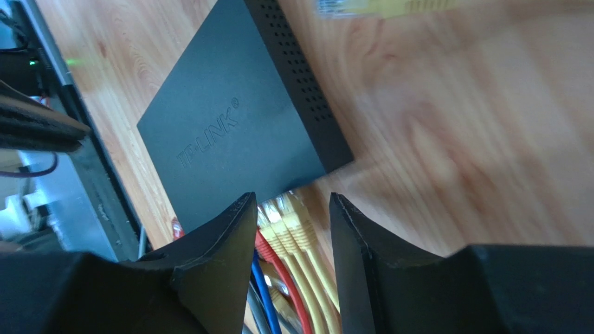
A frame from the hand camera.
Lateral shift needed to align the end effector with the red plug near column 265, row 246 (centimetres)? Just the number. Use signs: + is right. -1.7
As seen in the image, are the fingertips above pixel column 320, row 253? yes
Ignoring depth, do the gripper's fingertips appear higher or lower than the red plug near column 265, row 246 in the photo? higher
